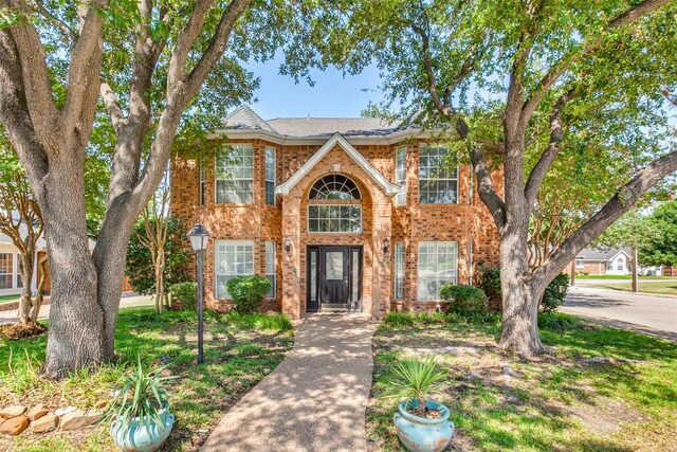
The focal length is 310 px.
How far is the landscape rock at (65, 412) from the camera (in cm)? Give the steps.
Edges: (55, 414), (75, 407)
True size ≈ 27.6 cm
Size in the image = √((75 - 55)² + (414 - 407)²) = 21 px
Depth = focal length · true size / size in the image = 310 · 27.6 / 21 = 407.4 cm
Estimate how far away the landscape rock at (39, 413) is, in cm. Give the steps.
Edges: (28, 418), (48, 407)
True size ≈ 28.3 cm
Size in the image = √((48 - 28)² + (418 - 407)²) = 23 px
Depth = focal length · true size / size in the image = 310 · 28.3 / 23 = 381.4 cm
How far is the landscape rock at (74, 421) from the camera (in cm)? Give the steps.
Edges: (60, 420), (85, 420)
True size ≈ 30.9 cm
Size in the image = 85 - 60 = 25 px
Depth = focal length · true size / size in the image = 310 · 30.9 / 25 = 383.2 cm
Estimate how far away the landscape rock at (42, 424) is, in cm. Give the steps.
Edges: (31, 431), (58, 417)
True size ≈ 37.4 cm
Size in the image = √((58 - 31)² + (431 - 417)²) = 30 px
Depth = focal length · true size / size in the image = 310 · 37.4 / 30 = 386.5 cm
